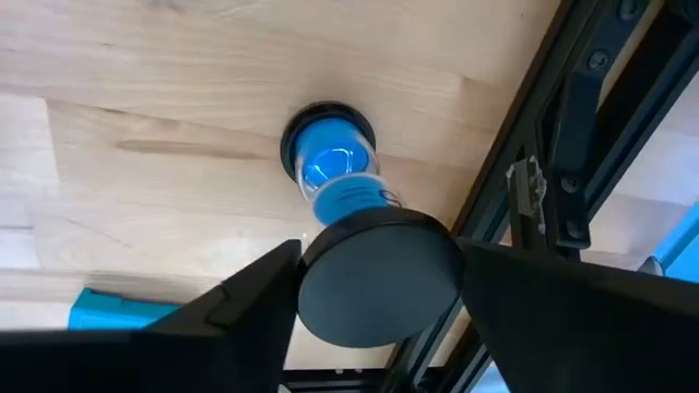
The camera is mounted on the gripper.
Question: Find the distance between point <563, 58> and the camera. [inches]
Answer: 6 inches.

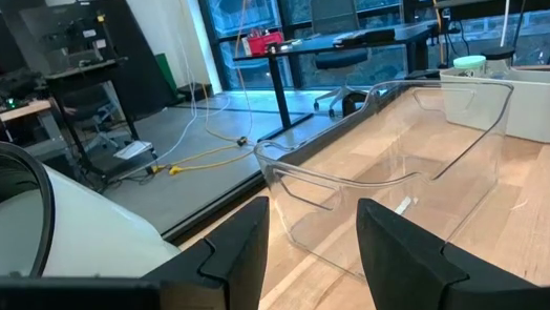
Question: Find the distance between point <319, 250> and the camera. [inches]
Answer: 14 inches.

